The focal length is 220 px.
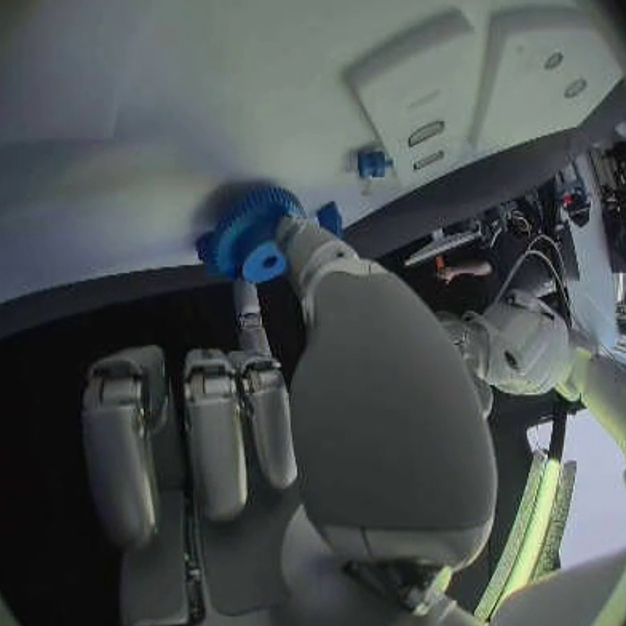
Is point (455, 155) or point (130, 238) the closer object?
point (130, 238)

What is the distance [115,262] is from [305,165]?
13.1 centimetres

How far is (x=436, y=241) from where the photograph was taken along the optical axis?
135.5 centimetres

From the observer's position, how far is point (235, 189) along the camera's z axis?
109mm

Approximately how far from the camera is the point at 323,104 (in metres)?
0.08

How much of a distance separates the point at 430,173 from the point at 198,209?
18.6 centimetres

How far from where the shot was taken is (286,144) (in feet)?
0.30

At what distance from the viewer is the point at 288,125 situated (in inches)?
3.19

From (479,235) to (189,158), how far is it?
164.3 cm

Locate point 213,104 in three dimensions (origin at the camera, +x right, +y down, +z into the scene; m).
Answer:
(-0.033, -0.058, 0.056)

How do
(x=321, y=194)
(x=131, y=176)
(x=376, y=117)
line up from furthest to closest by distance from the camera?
(x=321, y=194)
(x=376, y=117)
(x=131, y=176)

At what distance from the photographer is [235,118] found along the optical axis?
0.07m

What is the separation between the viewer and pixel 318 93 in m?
0.07

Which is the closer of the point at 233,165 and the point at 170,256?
the point at 233,165

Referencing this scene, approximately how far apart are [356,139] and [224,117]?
74 millimetres

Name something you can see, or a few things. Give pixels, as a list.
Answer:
- gear [251, 232]

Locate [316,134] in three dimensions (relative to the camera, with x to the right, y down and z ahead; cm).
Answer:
(0.3, -7.1, 9.4)

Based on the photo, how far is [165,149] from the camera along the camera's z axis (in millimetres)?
61
